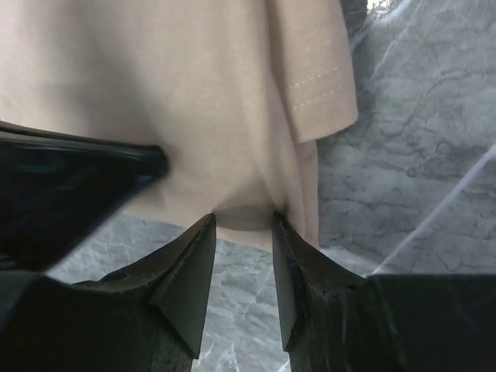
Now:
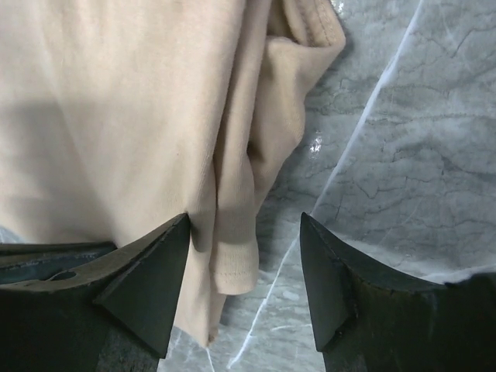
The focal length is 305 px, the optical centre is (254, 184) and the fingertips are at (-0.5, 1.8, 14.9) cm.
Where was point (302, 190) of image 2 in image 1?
[369, 246]
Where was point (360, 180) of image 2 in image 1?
[441, 251]
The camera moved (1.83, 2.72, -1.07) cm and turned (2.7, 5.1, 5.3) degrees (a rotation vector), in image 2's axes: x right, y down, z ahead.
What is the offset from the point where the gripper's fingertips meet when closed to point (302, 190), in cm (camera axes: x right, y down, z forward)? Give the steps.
Match in image 1: (369, 246)
Lens distortion: small
Corrected for the turn = (369, 246) rotated by (-2.7, -5.1, -5.3) degrees = (346, 250)
Parallax in y = 250 - 190 = 60 px
Pixels from centre = 250 - 184 = 66 px
Depth = (focal length · move down - pixels from centre · move ahead) / parallax = (305 · 2.72 - 66 · (-1.07)) / 60 = (829.6 - (-70.62)) / 60 = 900.22 / 60 = 15.0 cm
Right of the camera = (x - centre x) · depth / focal length = (302 - 254) · 15.0 / 305 = 2.4 cm
Down from the camera = (y - centre y) · depth / focal length = (190 - 184) · 15.0 / 305 = 0.3 cm
Offset = (right, down, depth) - fingertips = (2.4, 0.3, 15.0) - (-0.5, 1.8, 14.9) = (2.9, -1.5, 0.1) cm
If I closed now, would that point be between the fingertips? maybe
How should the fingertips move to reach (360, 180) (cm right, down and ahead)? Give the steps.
Match in image 1: (441, 251)
Lens distortion: small
Corrected for the turn = (441, 251) rotated by (-2.7, -5.1, -5.3) degrees = (413, 247)
Parallax in y = 247 - 180 = 67 px
Pixels from centre = 247 - 184 = 63 px
Depth = (focal length · move down - pixels from centre · move ahead) / parallax = (305 · 2.72 - 63 · (-1.07)) / 67 = (829.6 - (-67.41)) / 67 = 897.01 / 67 = 13.4 cm
Right of the camera = (x - centre x) · depth / focal length = (360 - 254) · 13.4 / 305 = 4.7 cm
Down from the camera = (y - centre y) · depth / focal length = (180 - 184) · 13.4 / 305 = -0.2 cm
Offset = (right, down, depth) - fingertips = (4.7, -0.2, 13.4) - (-0.5, 1.8, 14.9) = (5.2, -2.0, -1.5) cm
If I closed now, would that point be between the fingertips? no
